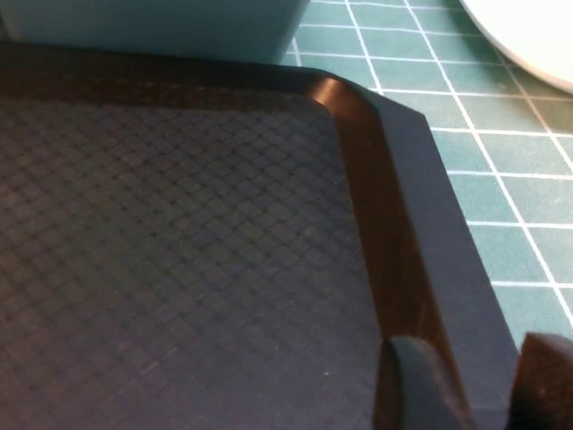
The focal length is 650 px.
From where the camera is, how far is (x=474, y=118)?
0.42 m

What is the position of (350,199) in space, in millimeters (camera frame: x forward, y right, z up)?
(336, 32, 8)

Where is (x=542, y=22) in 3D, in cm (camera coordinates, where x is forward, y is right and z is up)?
(51.5, 19.2, 14.6)

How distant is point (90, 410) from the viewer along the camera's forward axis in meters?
0.23

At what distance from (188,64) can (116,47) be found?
45 mm

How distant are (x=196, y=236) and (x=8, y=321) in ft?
0.29

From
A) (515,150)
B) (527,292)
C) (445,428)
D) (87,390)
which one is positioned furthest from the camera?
(515,150)

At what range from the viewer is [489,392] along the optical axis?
230 mm

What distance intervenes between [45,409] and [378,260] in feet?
0.51

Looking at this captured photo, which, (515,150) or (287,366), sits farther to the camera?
(515,150)

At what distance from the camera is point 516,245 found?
0.34 metres

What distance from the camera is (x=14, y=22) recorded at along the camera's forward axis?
0.37 m

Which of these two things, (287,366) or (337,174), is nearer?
(287,366)

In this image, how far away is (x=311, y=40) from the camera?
0.46 metres

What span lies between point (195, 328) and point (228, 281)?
0.095ft

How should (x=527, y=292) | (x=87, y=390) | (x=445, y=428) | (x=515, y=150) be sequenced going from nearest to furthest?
(x=445, y=428)
(x=87, y=390)
(x=527, y=292)
(x=515, y=150)

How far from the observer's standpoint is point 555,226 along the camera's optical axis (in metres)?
0.35

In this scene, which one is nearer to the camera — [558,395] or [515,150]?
[558,395]

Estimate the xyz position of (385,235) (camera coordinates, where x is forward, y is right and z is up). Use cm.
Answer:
(30.3, 4.5, -0.9)

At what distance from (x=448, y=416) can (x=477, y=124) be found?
34.7cm

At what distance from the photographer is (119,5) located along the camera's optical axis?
1.193ft

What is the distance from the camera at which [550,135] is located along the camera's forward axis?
0.41m

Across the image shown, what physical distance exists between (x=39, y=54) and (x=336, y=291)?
8.87 inches
